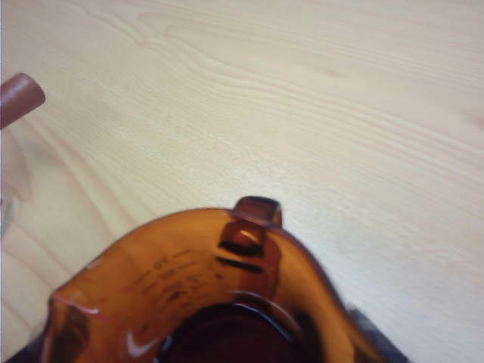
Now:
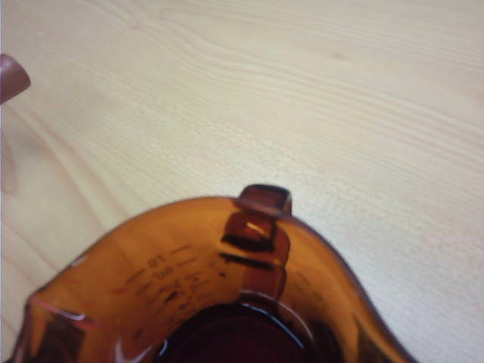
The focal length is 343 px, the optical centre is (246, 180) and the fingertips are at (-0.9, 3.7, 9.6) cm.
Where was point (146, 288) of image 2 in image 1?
[151, 288]
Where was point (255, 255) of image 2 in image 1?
[248, 259]
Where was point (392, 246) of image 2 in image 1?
[378, 253]
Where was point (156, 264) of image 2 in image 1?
[160, 266]
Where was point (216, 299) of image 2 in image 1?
[214, 299]
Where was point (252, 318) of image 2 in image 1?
[247, 317]
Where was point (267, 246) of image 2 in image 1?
[258, 252]
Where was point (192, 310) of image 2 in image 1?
[192, 308]
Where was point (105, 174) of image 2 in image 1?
[113, 183]
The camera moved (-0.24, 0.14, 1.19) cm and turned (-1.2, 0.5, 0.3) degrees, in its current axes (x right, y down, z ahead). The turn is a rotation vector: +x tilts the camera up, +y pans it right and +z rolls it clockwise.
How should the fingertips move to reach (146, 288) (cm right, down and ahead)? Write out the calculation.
Same point in image 1: (151, 288)
Lens distortion: small
With the camera's turn undone = (151, 288) rotated by (1.2, -0.5, -0.3) degrees = (149, 281)
Shift in y = 281 − 288 = -7 px, too small to triangulate
Depth by eye ≈ 7.9 cm
Right of the camera = (x − centre x) × depth / focal length = (146 − 246) × 7.9 / 343 = -2.3 cm
Down from the camera = (y − centre y) × depth / focal length = (288 − 180) × 7.9 / 343 = 2.5 cm
From the fingertips = (right, down, depth) − fingertips = (-2.3, 2.5, 7.9) − (-0.9, 3.7, 9.6) = (-1.4, -1.2, -1.7) cm
Between the fingers? no
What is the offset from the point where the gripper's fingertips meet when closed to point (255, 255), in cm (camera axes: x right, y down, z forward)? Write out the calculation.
Same point in image 1: (248, 259)
Lens distortion: small, but there's too little parallax to triangulate reliably
Depth by eye ≈ 8.0 cm
Right of the camera = (x − centre x) × depth / focal length = (255 − 246) × 8.0 / 343 = 0.2 cm
Down from the camera = (y − centre y) × depth / focal length = (255 − 180) × 8.0 / 343 = 1.7 cm
From the fingertips = (right, down, depth) − fingertips = (0.2, 1.7, 8.0) − (-0.9, 3.7, 9.6) = (1.1, -2.0, -1.6) cm
Between the fingers? no
